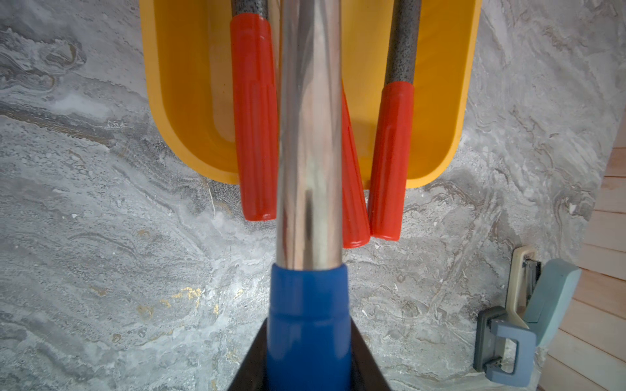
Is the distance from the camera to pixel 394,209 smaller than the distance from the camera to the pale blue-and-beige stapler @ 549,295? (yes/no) yes
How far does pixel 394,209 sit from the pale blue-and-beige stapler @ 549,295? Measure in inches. My estimate is 14.4 inches.
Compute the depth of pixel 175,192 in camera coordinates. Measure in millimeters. Pixel 175,192 sits about 205 millimeters away.
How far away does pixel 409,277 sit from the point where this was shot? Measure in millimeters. The depth is 303 millimeters.
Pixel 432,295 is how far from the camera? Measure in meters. Estimated at 0.322 meters.
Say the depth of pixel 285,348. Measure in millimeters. It's 55 millimeters away.
